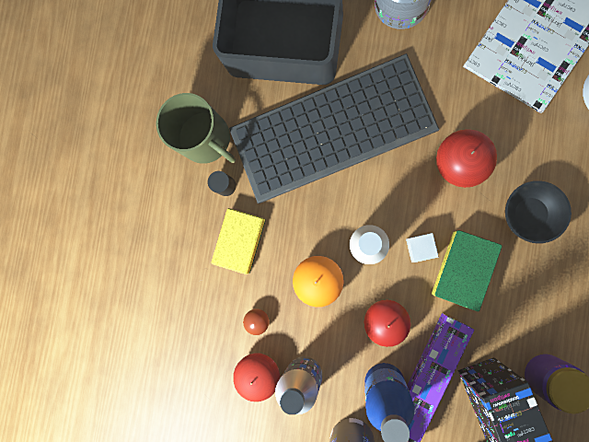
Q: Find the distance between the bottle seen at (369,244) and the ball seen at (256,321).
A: Somewhere around 22.3 cm.
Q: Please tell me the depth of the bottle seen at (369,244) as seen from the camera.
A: I'd say 67.9 cm.
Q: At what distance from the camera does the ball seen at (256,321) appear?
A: It's roughly 78.7 cm from the lens.
